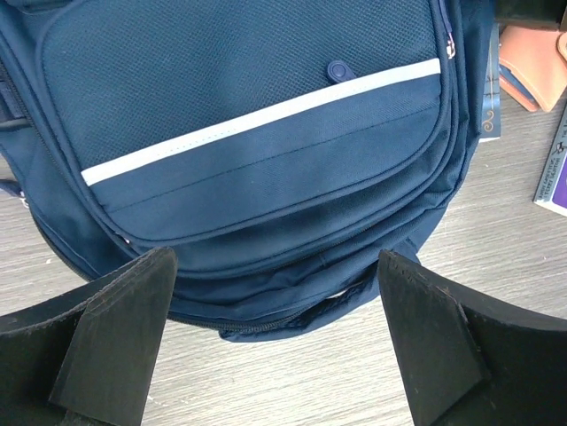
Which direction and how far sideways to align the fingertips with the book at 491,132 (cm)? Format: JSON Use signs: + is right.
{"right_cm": 17.8}
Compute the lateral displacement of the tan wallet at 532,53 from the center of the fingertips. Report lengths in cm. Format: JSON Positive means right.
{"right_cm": 22.4}
